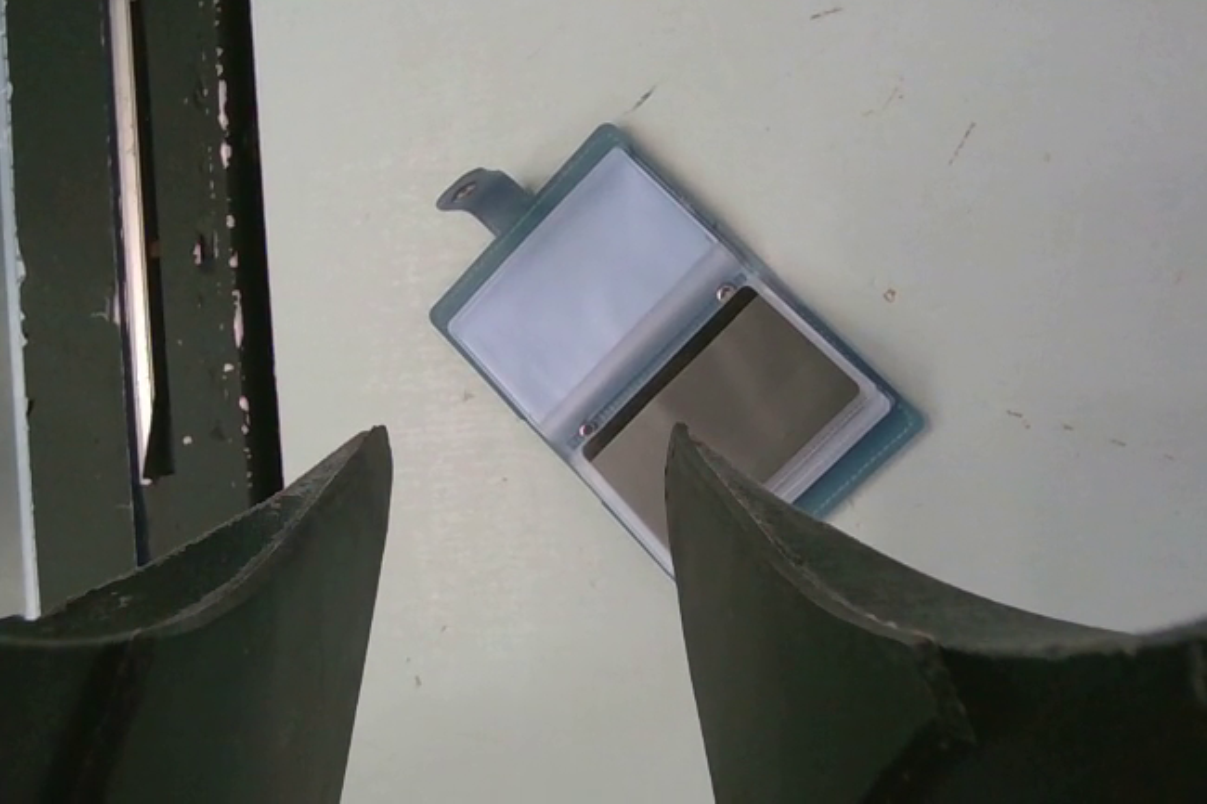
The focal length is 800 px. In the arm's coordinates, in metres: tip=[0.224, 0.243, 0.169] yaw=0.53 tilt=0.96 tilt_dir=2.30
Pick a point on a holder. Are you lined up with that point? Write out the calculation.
Holder: pixel (595, 277)
Spot straight below the gripper: (634, 422)
Error right in the image: about -0.015 m
Error up in the image: about 0.054 m
Image right, in the arm's axes = (cos(yaw), sin(yaw)) = (cos(0.53), sin(0.53)) = (0.863, 0.506)
Image up, in the arm's axes = (-sin(yaw), cos(yaw)) = (-0.506, 0.863)
Move = error right * image right + error up * image up = -0.015 * (0.863, 0.506) + 0.054 * (-0.506, 0.863) = (-0.040, 0.039) m
Goal = tip + move = (0.224, 0.243) + (-0.040, 0.039) = (0.184, 0.282) m
Distance to move = sqrt((-0.040)^2 + 0.039^2) = 0.056 m
Lined up (within 0.02 m)? 0.056 >= 0.02, so no
